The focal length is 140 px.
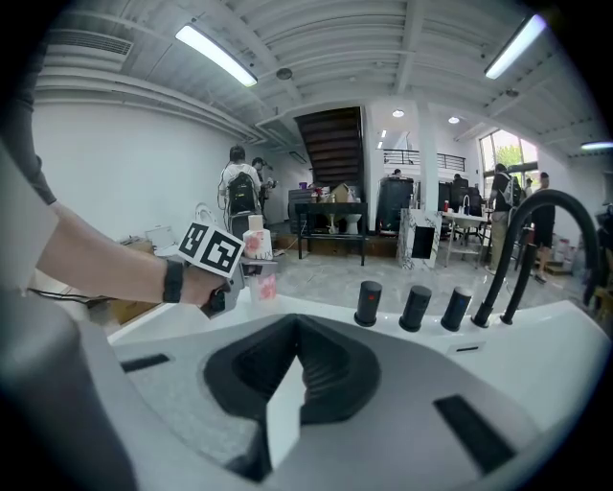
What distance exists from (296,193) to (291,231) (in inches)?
29.30

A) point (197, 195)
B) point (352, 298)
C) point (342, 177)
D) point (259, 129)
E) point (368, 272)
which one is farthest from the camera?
point (342, 177)

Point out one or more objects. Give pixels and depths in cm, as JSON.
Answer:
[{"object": "bottle", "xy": [256, 247], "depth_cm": 31.2}]

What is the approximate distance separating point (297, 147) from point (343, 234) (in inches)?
123.92

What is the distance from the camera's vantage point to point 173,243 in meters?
1.669

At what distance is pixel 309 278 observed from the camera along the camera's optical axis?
1702mm

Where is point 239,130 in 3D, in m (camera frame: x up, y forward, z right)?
(2.288, 2.335, -1.280)

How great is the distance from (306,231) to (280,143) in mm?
2598

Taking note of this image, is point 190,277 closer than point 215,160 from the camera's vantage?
Yes

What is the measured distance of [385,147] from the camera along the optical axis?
6.922 metres

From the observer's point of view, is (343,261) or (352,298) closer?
(352,298)

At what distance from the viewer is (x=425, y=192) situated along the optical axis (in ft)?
5.819

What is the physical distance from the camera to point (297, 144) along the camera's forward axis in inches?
140.36

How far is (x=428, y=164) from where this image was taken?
1643mm

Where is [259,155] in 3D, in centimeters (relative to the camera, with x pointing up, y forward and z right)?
(237.9, 344.1, -119.3)

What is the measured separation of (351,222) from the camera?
2.495 metres

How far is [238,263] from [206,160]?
296.8 cm

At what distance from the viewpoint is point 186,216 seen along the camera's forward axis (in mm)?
1967
